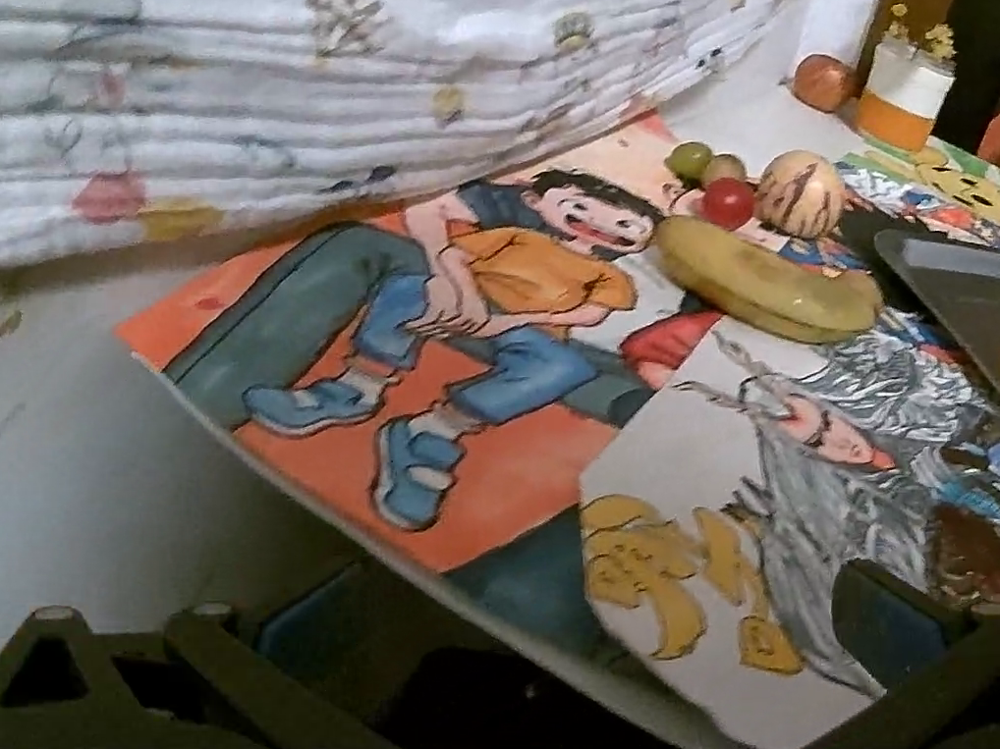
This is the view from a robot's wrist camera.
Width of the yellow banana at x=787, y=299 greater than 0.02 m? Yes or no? Yes
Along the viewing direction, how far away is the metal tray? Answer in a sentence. The metal tray appears at a camera distance of 0.416 m.
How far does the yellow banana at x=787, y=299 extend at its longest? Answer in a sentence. The physical length of the yellow banana at x=787, y=299 comes to roughly 0.100 m.
